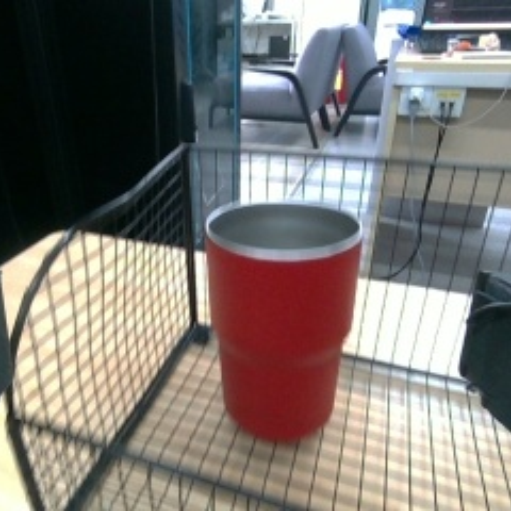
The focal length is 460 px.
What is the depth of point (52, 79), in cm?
136.2
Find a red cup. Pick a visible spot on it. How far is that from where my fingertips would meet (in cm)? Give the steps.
Where the fingertips would meet: pixel (231, 282), depth ~ 11.2 cm
Red cup: pixel (284, 314), depth ~ 23.0 cm
Ahead = object depth - fingertip depth = 23.0 - 11.2 = 11.8 cm
Right of the fingertips ~ 3.5 cm
Down from the fingertips ~ 2.3 cm
Total distance = sqrt(ahead**2 + right**2 + down**2) = sqrt(11.8**2 + 3.5**2 + 2.3**2) = 12.5 cm
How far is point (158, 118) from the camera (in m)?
1.381
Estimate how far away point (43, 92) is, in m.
1.358
